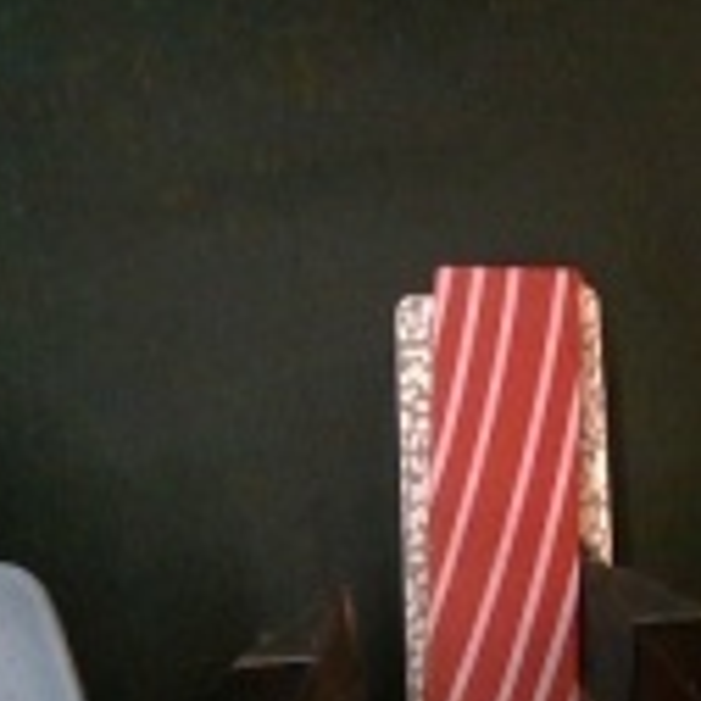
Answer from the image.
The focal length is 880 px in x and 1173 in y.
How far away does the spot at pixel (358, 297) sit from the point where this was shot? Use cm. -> About 16.6 cm.
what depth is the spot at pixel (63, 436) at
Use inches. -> About 6.7 in.
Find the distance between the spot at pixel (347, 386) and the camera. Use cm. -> About 16.3 cm.
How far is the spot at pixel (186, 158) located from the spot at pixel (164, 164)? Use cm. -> About 0.4 cm.
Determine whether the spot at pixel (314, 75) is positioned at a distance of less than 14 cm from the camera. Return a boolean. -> False
